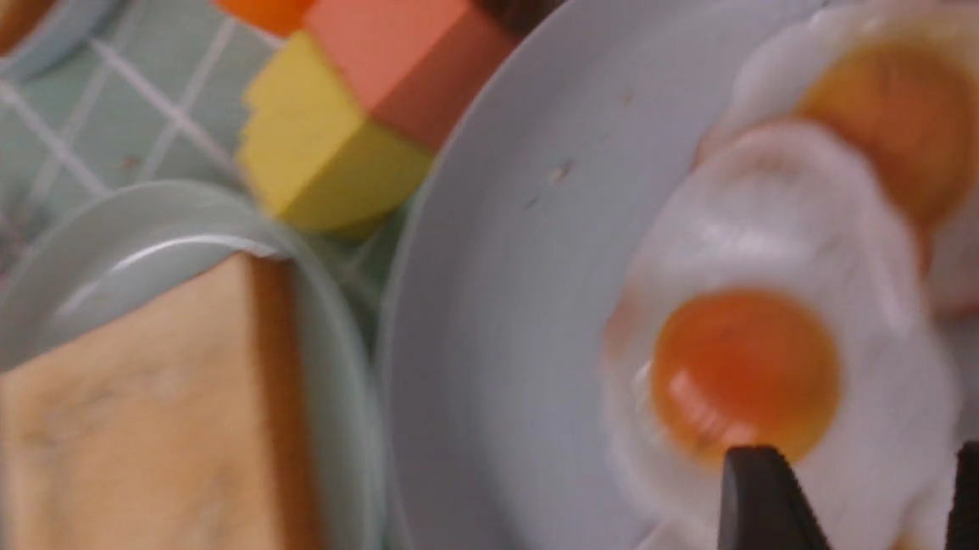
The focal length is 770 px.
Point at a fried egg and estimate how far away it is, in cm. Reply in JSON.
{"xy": [784, 359], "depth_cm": 15.1}
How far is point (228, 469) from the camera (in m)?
0.211
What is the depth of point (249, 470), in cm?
20.8
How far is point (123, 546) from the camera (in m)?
0.222
